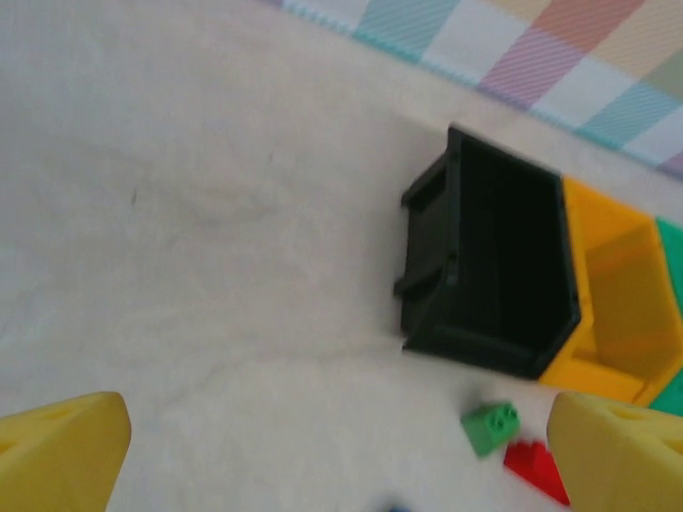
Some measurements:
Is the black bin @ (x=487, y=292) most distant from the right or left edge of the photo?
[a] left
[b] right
a
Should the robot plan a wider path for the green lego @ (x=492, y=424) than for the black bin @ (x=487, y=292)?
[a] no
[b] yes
a
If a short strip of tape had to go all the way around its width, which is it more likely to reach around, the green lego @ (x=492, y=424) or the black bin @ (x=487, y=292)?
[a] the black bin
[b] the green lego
b
